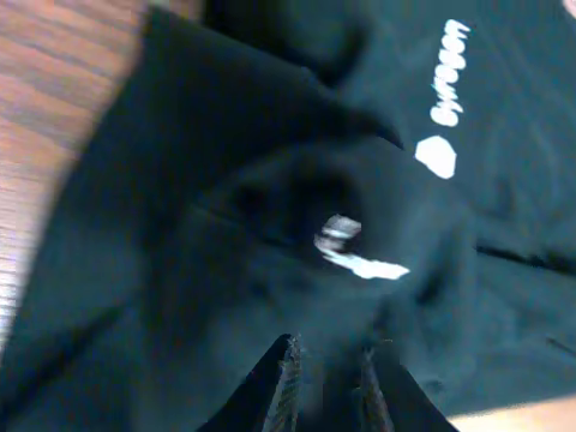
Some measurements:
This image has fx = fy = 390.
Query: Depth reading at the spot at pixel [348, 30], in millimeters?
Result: 195 mm.
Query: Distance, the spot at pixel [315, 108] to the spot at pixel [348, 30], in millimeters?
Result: 45 mm.
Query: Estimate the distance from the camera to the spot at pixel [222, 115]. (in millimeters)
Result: 176 mm.
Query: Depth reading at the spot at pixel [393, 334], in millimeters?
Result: 202 mm.
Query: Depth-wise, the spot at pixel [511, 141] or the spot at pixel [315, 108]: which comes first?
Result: The spot at pixel [315, 108].
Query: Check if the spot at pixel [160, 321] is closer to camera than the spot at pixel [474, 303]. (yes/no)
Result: Yes.
